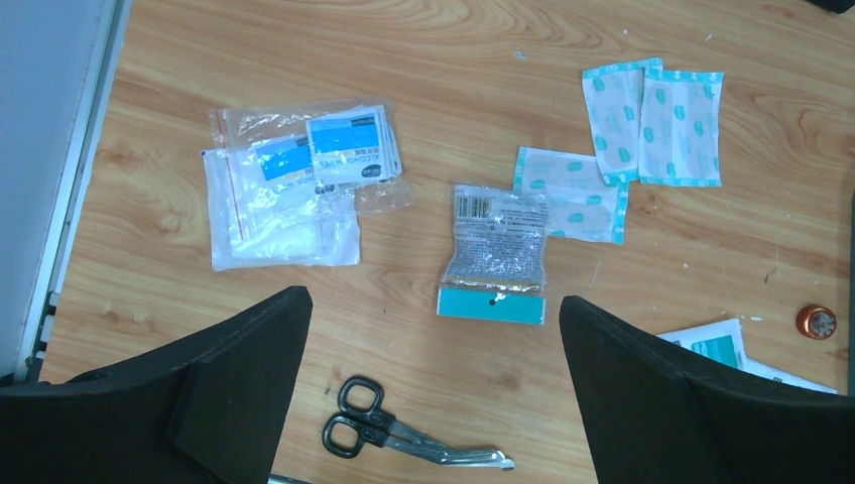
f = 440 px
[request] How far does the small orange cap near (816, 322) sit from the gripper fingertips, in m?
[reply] 0.34 m
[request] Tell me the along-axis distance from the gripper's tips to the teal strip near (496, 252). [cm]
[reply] 12 cm
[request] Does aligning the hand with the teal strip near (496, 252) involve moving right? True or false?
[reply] true
